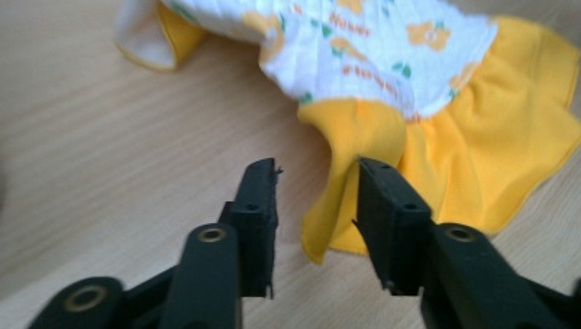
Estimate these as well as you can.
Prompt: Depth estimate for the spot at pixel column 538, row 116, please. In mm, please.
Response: approx. 190 millimetres

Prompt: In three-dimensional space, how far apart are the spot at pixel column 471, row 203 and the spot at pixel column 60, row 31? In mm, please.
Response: approx. 260 millimetres

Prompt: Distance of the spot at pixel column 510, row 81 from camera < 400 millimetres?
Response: yes

